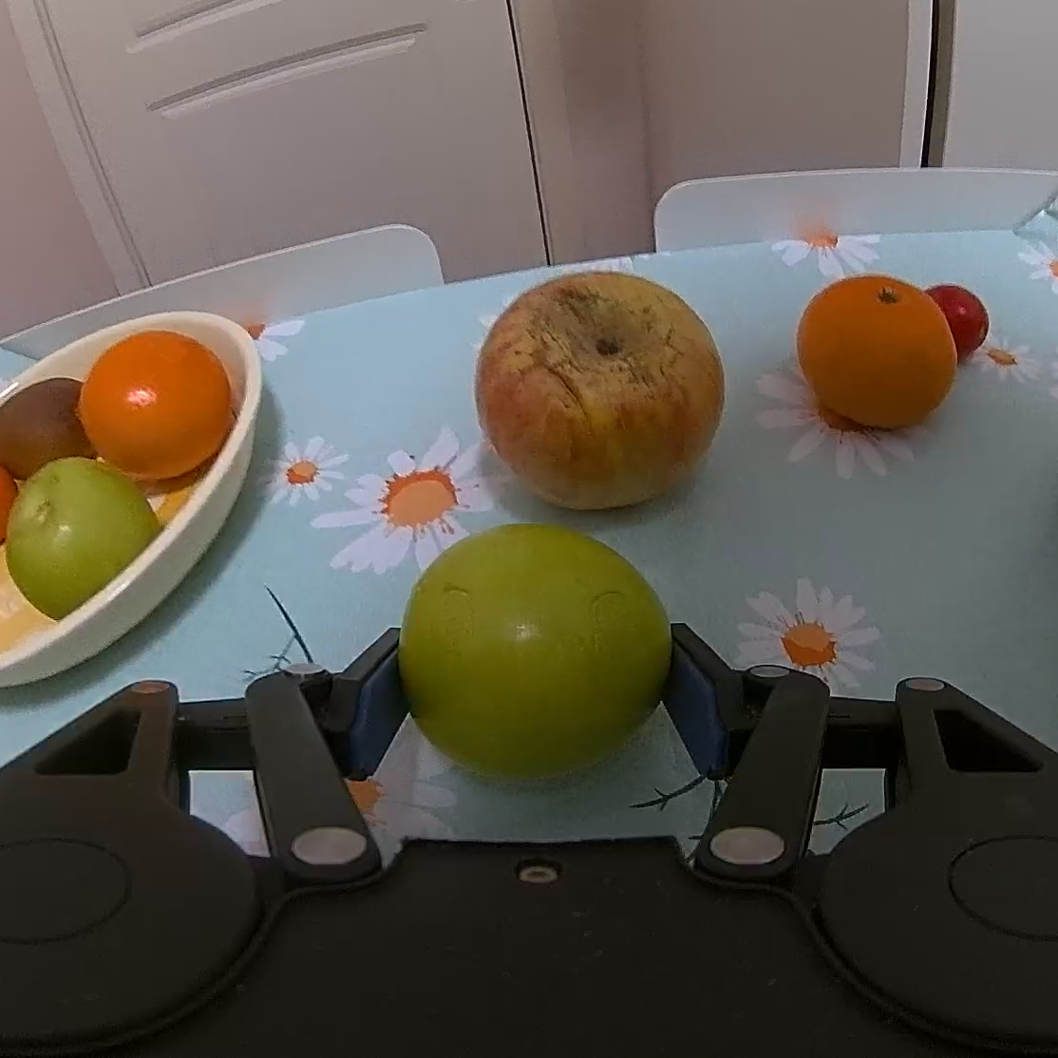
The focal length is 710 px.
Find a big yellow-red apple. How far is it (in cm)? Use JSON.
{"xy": [601, 390], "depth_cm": 18.0}
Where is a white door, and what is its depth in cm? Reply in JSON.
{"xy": [282, 15], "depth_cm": 88.3}
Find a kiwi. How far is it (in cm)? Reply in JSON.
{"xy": [39, 423], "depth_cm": 24.7}
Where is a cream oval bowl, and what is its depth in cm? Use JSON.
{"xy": [207, 488], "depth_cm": 19.9}
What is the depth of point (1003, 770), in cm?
7.2
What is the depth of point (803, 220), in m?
0.319
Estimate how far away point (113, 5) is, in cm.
80.1
